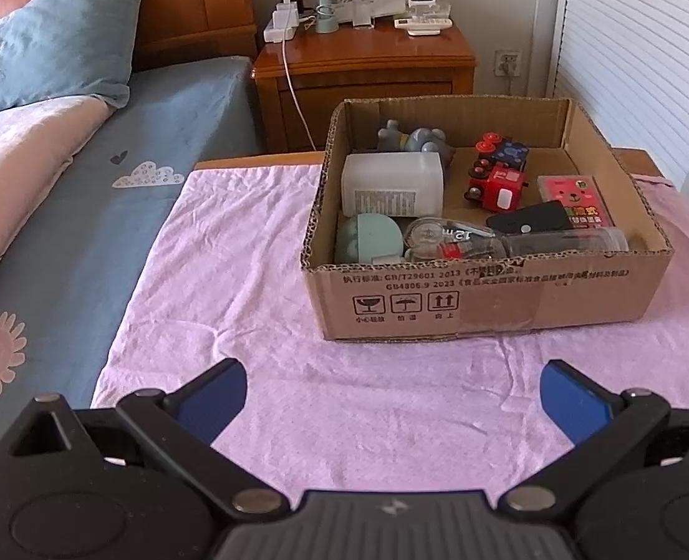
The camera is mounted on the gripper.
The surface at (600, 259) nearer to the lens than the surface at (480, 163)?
Yep.
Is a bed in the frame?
Yep.
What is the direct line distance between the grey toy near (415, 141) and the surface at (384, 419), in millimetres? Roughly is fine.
255
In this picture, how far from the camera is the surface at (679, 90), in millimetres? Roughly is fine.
614
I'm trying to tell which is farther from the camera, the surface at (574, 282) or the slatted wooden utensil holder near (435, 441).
Not in view.
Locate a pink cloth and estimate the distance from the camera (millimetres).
(250, 284), 385 mm
